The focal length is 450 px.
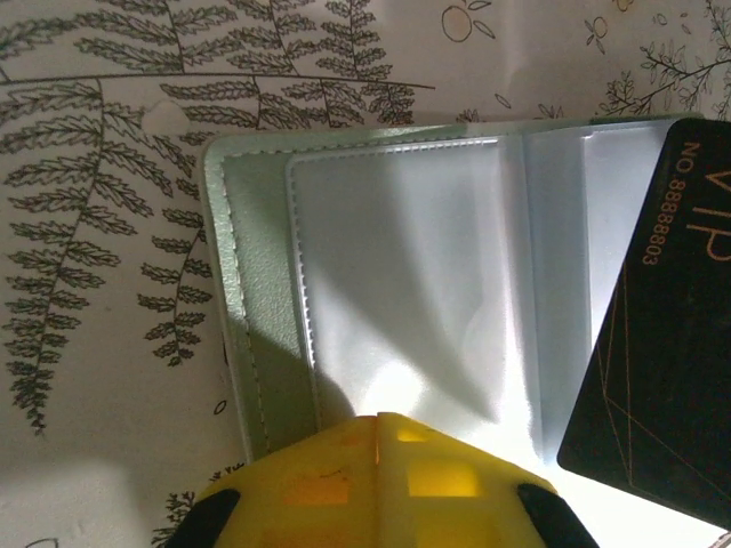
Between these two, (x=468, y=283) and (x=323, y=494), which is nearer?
(x=323, y=494)

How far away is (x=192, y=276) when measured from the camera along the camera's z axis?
8.0 cm

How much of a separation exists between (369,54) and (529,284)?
0.224 feet

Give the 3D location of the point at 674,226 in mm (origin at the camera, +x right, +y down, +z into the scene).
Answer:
(61, -10, 88)

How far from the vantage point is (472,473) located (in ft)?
0.228

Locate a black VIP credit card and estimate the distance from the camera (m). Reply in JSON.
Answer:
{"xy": [657, 308], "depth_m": 0.091}

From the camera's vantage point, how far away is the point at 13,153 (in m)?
0.066

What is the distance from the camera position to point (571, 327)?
0.123m

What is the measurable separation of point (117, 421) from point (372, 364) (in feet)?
0.160

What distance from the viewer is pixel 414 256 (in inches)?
3.83

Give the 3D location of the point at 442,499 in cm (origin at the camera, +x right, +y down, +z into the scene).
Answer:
(1.0, 3.1, 6.0)

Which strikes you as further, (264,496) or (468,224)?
(468,224)

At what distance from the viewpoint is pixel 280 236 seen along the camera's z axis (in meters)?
0.083

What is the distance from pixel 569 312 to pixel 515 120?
0.176 ft

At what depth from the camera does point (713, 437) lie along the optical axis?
89 millimetres

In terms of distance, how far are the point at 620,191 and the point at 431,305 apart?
0.234 ft

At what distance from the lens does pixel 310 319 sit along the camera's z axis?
8.7 cm
